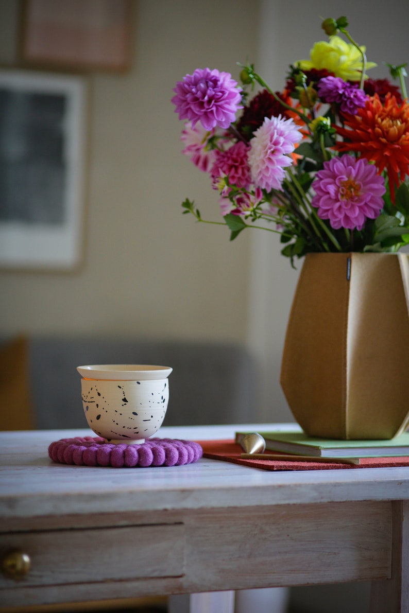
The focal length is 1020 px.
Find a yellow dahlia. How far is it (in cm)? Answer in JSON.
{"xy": [336, 58], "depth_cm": 119.7}
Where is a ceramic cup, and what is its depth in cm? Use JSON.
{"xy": [124, 400], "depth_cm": 101.9}
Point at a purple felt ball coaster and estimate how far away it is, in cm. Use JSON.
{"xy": [124, 452], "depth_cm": 100.7}
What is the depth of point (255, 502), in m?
0.932
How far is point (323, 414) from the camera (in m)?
1.141
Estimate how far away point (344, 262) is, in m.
1.148
